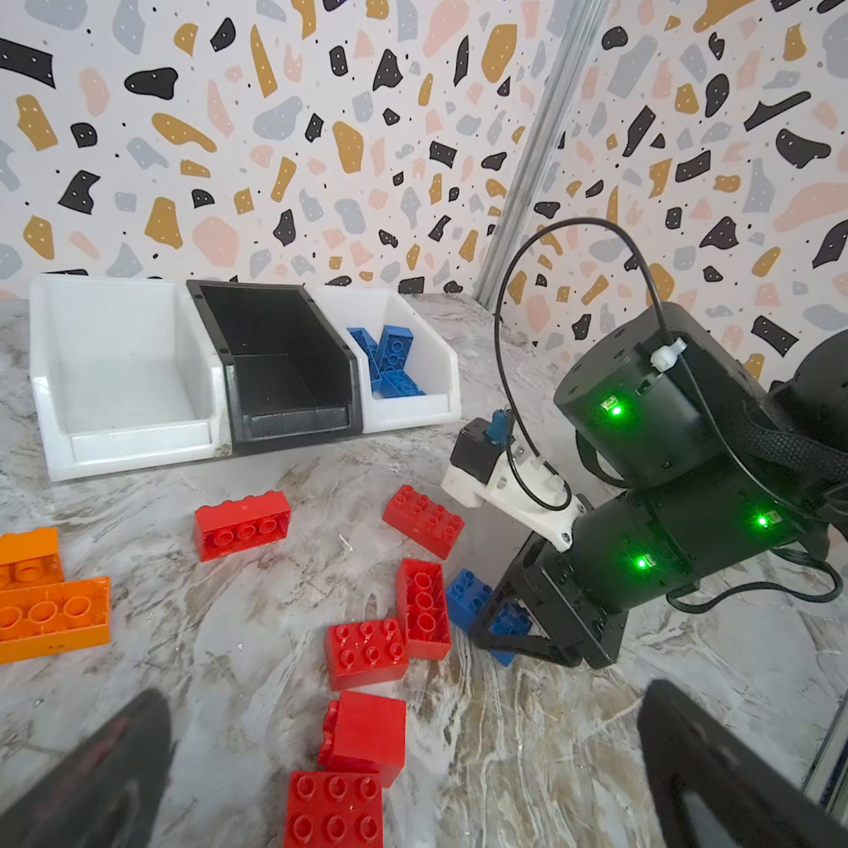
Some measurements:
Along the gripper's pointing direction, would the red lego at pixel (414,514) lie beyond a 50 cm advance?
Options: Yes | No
No
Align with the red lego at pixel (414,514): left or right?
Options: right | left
right
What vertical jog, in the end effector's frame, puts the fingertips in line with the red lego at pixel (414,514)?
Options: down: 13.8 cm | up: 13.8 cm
down: 13.8 cm
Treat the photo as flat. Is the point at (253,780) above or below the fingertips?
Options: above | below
below
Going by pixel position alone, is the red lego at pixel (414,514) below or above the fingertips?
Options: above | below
above
